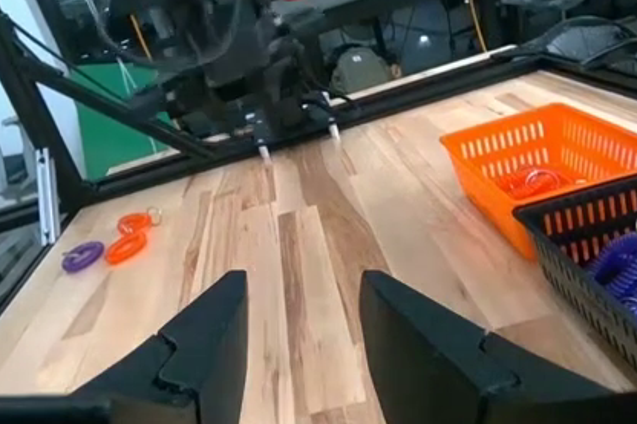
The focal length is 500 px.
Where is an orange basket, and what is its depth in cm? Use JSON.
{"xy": [553, 143], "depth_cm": 44.3}
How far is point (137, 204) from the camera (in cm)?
71.2
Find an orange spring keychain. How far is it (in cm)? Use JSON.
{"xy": [135, 224], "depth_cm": 63.7}
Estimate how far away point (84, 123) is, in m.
2.481
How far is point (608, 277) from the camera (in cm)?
28.9
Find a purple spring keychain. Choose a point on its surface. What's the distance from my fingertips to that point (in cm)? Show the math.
Where the fingertips would meet: pixel (310, 291), depth: about 10.9 cm
Purple spring keychain: pixel (83, 254), depth: about 59.8 cm
Ahead = object depth - fingertip depth = 59.8 - 10.9 = 48.9 cm
Right of the fingertips: about -22.4 cm
Down from the fingertips: about 4.0 cm
Straight-line distance = sqrt(ahead^2 + right^2 + down^2) = sqrt(48.9^2 + (-22.4)^2 + 4.0^2) = 53.9 cm
